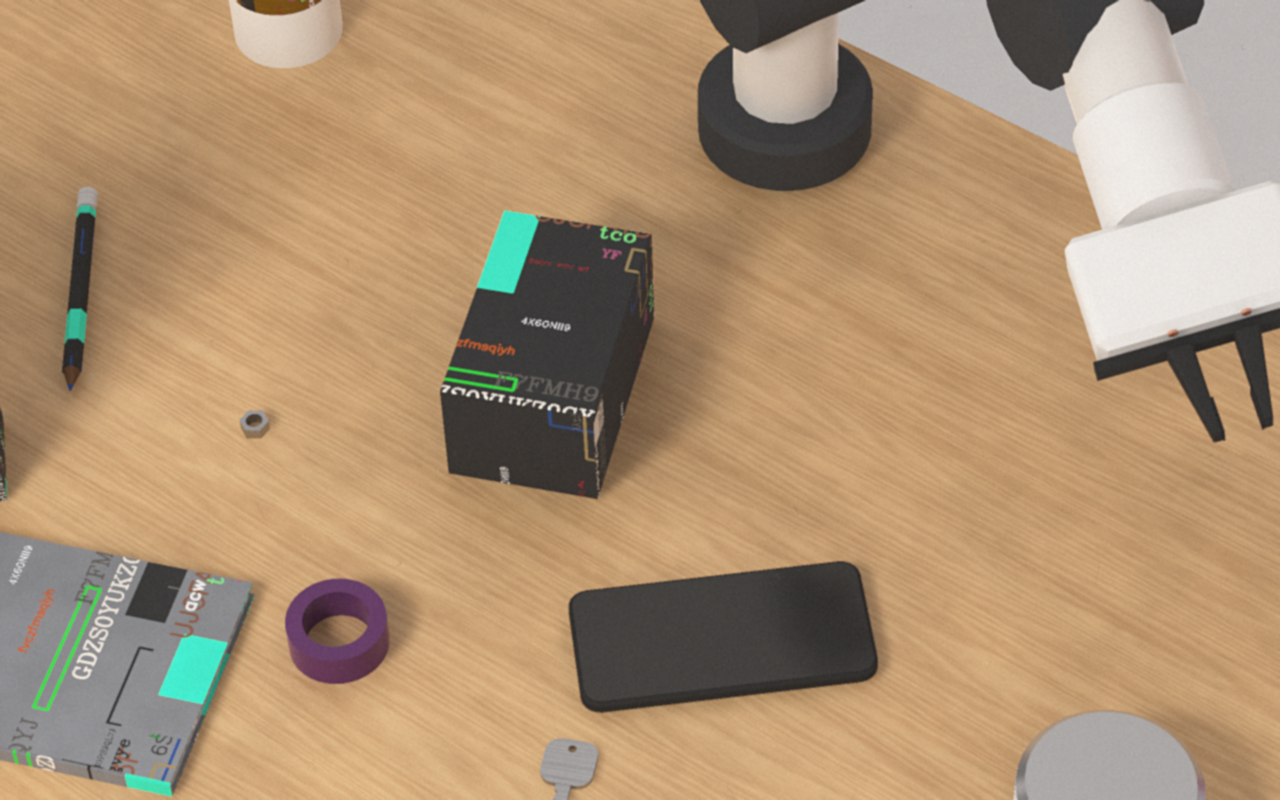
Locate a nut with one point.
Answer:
(254, 418)

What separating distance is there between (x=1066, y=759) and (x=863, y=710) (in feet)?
0.36

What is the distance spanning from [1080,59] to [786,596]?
11.40 inches

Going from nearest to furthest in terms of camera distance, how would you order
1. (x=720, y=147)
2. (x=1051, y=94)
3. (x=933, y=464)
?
(x=933, y=464) < (x=720, y=147) < (x=1051, y=94)

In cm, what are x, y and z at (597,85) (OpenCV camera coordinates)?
(-2.3, -17.1, 190.5)

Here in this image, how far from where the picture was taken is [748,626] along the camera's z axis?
1.66m

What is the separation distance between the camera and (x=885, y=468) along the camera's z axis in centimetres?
173.0

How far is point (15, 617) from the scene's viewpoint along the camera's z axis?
1672 mm

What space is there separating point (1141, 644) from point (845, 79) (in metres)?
0.37

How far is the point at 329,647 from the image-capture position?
5.399 ft

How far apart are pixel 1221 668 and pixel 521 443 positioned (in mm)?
352

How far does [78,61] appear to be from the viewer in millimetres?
1926

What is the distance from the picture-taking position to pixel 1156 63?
161.0cm

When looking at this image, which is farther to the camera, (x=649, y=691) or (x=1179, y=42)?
(x=1179, y=42)

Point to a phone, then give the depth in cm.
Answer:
(721, 636), 165.7 cm

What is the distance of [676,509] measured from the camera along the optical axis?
1717 mm

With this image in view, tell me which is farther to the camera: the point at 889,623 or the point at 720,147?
the point at 720,147

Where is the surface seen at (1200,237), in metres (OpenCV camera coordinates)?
(0.253, -0.073, 1.580)

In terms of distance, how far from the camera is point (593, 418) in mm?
1673
